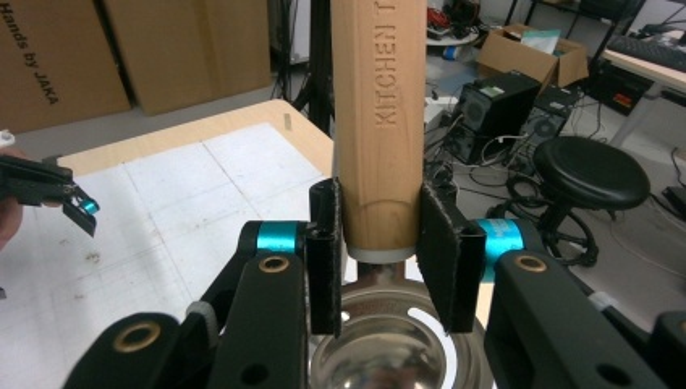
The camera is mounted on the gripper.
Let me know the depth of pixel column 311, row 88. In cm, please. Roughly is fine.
155 cm
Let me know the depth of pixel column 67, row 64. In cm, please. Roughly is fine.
154 cm
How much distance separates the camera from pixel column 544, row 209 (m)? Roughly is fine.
1.49 m
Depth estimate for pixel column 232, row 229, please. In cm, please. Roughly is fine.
49 cm
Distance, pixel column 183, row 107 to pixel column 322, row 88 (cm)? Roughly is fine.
84 cm
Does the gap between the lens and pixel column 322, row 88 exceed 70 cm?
Yep
